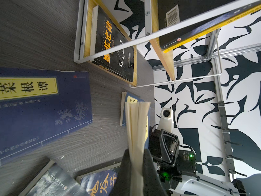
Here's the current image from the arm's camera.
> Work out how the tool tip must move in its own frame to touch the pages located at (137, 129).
0.002 metres to the right, 0.032 metres up and 0.003 metres back
